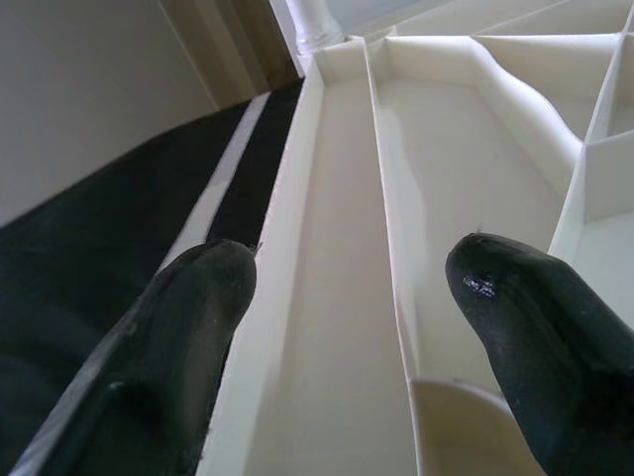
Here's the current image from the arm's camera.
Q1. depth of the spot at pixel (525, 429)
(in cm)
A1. 7 centimeters

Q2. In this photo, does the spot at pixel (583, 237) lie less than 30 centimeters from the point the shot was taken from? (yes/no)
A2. Yes

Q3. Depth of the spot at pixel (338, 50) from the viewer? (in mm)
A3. 383 millimeters

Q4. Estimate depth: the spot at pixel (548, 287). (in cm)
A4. 7 centimeters

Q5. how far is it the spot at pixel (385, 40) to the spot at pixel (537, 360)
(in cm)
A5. 34 centimeters

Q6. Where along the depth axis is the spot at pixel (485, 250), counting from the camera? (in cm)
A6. 9 centimeters

